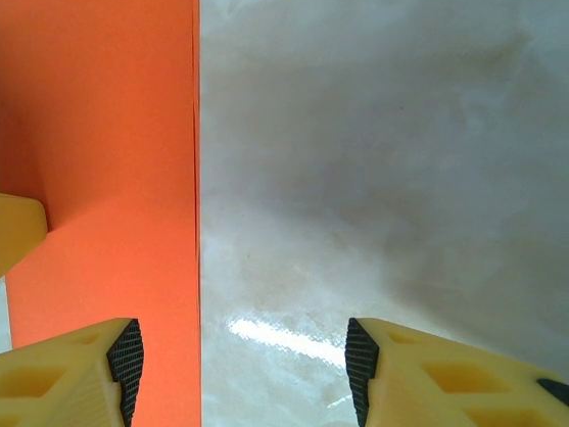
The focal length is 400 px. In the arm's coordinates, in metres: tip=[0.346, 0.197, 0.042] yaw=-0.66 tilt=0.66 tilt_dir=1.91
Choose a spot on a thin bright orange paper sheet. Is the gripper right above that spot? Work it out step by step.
Thin bright orange paper sheet: at (91, 17)
Spot straight below the gripper: (301, 294)
Gap right in the picture ≈ -0.085 m
Gap up in the picture ≈ 0.092 m
Picture right, in the arm's axes = (cos(yaw), sin(yaw)) = (cos(-0.66), sin(-0.66)) = (0.790, -0.613)
Picture up, in the arm's axes = (-sin(yaw), cos(yaw)) = (0.613, 0.790)
Move = gap right × picture right + gap up × picture up = -0.085 × (0.790, -0.613) + 0.092 × (0.613, 0.790) = (-0.011, 0.125) m
Goal = tip + move = (0.346, 0.197) + (-0.011, 0.125) = (0.335, 0.322) m
Length of the move = √((-0.011)² + 0.125²) = 0.125 m
Lined up (within 0.02 m)? 0.125 ≥ 0.02, so no
